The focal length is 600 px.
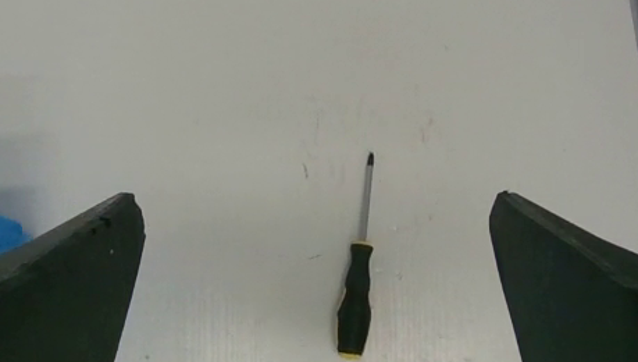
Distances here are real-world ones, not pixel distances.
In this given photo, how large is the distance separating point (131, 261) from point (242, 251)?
0.332m

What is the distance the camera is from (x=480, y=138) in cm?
49.4

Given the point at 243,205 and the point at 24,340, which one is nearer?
the point at 24,340

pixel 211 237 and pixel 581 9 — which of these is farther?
pixel 581 9

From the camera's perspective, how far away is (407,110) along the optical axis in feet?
1.633

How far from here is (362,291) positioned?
45.0 centimetres

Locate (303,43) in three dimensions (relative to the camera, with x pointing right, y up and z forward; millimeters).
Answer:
(-14, 118, 508)

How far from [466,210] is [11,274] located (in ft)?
1.387

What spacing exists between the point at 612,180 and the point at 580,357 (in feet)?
1.434

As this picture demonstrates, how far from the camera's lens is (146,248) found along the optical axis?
47.2 centimetres

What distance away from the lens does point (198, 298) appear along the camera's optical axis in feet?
1.524

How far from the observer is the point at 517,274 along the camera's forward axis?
13.1cm

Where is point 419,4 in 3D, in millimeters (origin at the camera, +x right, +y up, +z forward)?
(88, 156, 518)

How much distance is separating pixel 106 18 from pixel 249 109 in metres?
0.150

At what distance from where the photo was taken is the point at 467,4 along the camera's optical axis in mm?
519

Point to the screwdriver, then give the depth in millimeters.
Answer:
(356,266), 458 millimeters

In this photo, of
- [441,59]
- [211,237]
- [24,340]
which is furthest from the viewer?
[441,59]

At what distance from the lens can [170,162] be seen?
19.11 inches
